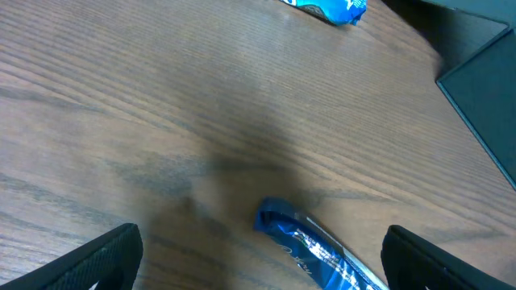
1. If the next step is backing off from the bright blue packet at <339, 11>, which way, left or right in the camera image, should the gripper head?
left
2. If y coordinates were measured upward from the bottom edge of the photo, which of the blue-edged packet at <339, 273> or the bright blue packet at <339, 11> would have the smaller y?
the blue-edged packet
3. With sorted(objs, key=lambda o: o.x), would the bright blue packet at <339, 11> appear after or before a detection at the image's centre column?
after
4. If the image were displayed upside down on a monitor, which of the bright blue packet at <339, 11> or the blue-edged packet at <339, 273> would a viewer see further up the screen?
the blue-edged packet
